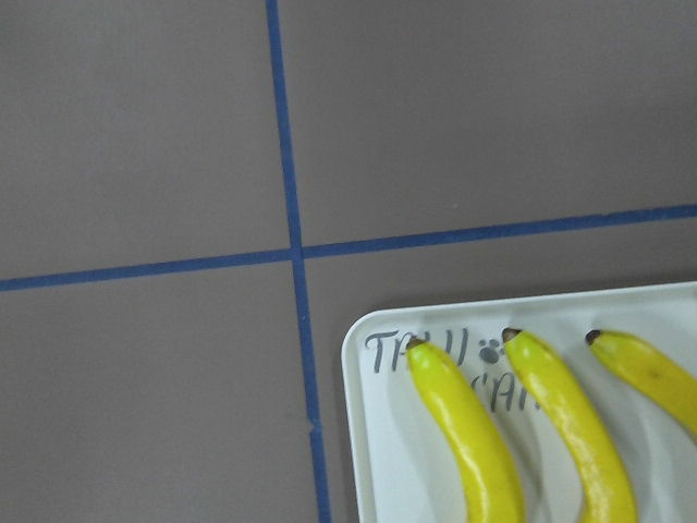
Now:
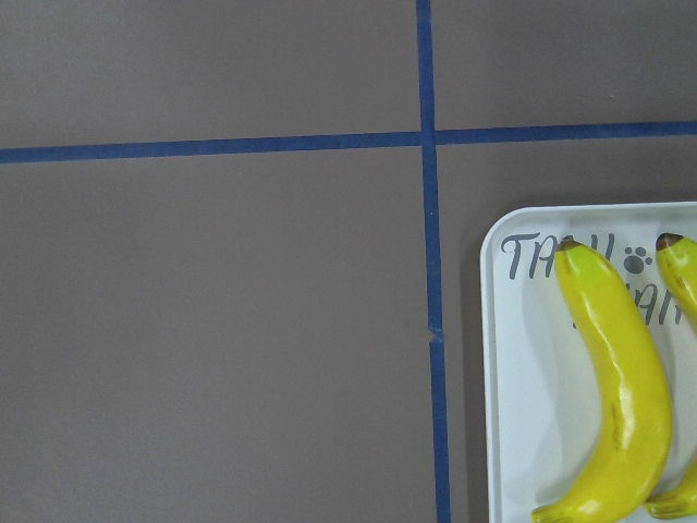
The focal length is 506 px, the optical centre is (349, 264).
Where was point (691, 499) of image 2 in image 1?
out of view
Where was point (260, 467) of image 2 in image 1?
out of view
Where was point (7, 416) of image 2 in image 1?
out of view
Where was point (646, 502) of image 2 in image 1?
out of view
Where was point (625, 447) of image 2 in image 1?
out of view
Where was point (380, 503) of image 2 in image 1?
out of view
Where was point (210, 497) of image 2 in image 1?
out of view
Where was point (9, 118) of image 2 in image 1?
out of view
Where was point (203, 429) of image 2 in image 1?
out of view
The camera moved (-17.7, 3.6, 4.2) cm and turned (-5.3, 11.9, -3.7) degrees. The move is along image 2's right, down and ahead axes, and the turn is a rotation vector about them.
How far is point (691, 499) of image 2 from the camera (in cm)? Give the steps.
Match in image 1: out of view, so can't triangulate
Depth ≈ 33.9 cm
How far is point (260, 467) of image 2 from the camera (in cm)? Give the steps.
Match in image 1: out of view, so can't triangulate
Depth ≈ 35.4 cm
